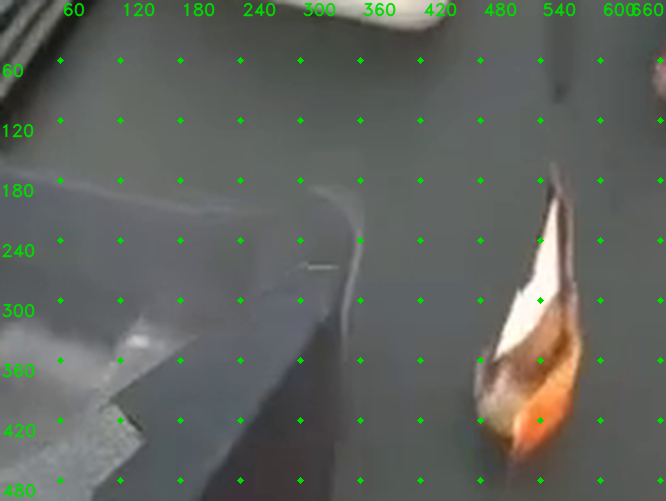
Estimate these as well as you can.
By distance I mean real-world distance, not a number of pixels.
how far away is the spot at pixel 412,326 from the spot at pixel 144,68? 8.1 inches
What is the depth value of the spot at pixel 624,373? About 18.6 inches.
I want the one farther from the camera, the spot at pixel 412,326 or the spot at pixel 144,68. Probably the spot at pixel 144,68.
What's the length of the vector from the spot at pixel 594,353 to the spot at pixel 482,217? I get 3.4 inches.
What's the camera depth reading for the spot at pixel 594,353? It's roughly 18.8 inches from the lens.
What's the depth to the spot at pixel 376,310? The spot at pixel 376,310 sits about 19.2 inches away.
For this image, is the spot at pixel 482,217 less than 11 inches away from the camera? no
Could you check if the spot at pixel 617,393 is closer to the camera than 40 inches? yes
